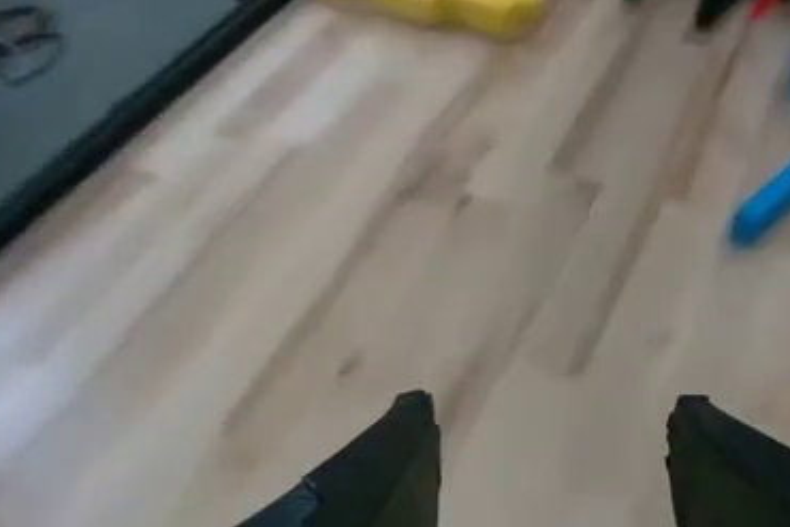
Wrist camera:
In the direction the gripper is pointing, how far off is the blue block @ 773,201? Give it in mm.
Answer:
approximately 340 mm
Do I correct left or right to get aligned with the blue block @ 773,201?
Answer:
right
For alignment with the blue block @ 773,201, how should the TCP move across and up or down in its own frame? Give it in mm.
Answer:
right 168 mm; down 34 mm
